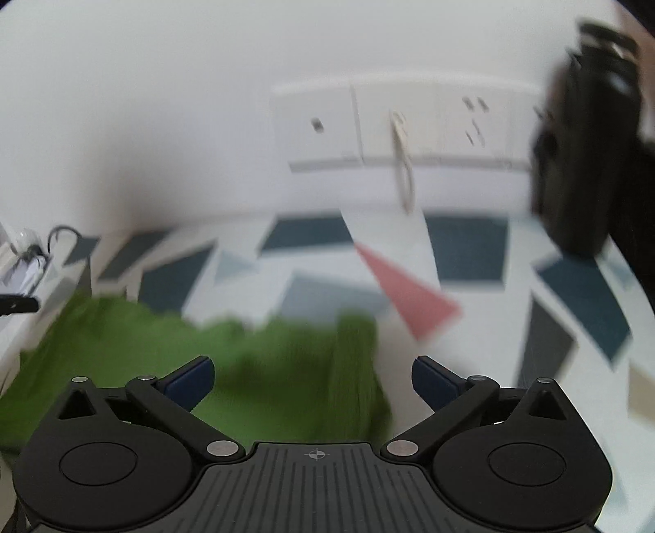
Question: Which one is closer up, the spot at (404, 392) or the spot at (205, 300)? Answer in a sentence.
Answer: From the camera's viewpoint, the closer of the spot at (404, 392) and the spot at (205, 300) is the spot at (404, 392).

Question: Which one is closer up, the pink triangle seen at (405, 292) or the spot at (53, 264)? Answer in a sentence.
Answer: From the camera's viewpoint, the closer of the pink triangle seen at (405, 292) and the spot at (53, 264) is the pink triangle seen at (405, 292).

Question: Which one is closer up, the spot at (235, 110) or the spot at (501, 359)? Answer in a sentence.
Answer: From the camera's viewpoint, the closer of the spot at (235, 110) and the spot at (501, 359) is the spot at (501, 359).

Question: The geometric-patterned cover seen at (471, 249) — depth? Answer in a sentence.
Answer: The geometric-patterned cover seen at (471, 249) appears at a camera distance of 275 mm.

